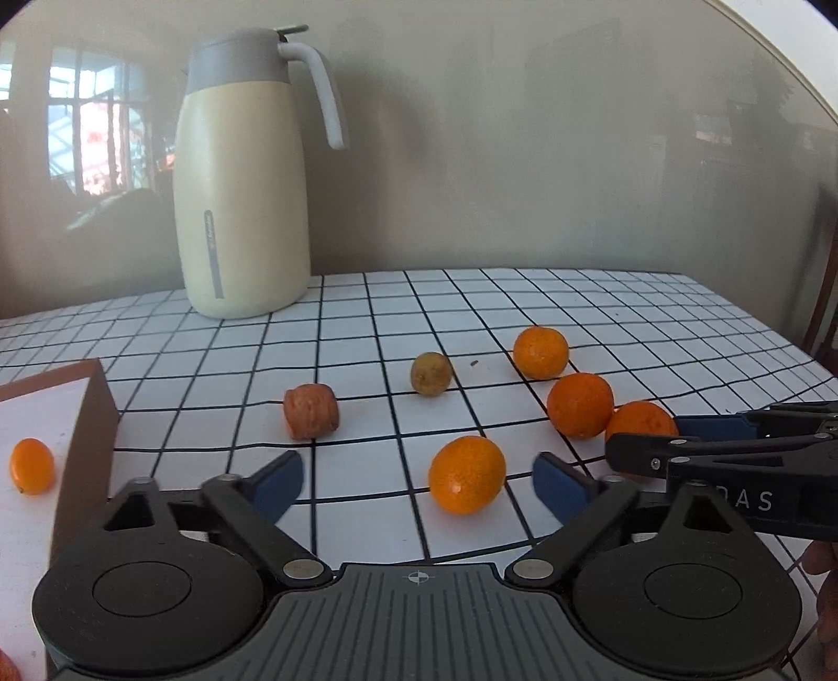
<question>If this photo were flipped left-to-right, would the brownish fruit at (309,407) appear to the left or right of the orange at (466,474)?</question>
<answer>right</answer>
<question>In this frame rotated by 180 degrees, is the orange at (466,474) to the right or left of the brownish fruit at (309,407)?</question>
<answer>left</answer>
